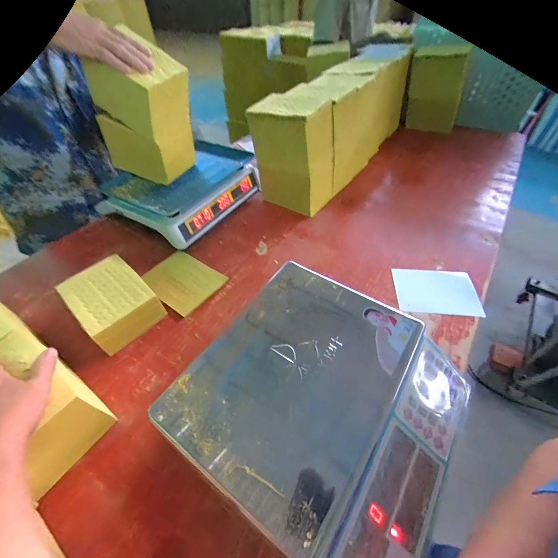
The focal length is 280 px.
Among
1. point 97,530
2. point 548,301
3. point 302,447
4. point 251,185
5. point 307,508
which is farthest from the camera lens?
point 548,301

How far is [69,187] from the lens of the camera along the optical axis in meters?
0.75

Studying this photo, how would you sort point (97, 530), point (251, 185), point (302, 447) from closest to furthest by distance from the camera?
point (302, 447), point (97, 530), point (251, 185)

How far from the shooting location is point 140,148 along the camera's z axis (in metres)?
0.60

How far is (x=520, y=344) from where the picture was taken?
144.2cm

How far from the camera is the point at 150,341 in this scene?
491 millimetres

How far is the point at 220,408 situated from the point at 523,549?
30.3cm

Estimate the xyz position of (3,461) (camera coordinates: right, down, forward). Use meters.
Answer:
(-0.239, 0.159, 0.240)

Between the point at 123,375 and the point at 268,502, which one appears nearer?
the point at 268,502

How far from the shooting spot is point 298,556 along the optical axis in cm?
23.6

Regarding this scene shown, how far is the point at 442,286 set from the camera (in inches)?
22.84

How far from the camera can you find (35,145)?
2.161ft

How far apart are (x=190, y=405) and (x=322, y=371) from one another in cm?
15.9

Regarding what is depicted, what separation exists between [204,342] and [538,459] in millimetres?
455

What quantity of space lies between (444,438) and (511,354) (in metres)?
1.09

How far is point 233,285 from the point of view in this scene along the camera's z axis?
56.9 cm

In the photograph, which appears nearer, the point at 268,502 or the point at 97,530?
the point at 268,502

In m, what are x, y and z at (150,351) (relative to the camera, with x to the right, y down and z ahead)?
(-0.223, 0.126, 0.479)

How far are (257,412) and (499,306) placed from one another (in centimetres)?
170.7

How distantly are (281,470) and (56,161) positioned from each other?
862 mm

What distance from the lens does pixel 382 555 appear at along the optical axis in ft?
0.86

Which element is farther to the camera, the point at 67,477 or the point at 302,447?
the point at 67,477

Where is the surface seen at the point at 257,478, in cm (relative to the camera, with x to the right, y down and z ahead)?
(-2.1, 19.7, 27.3)
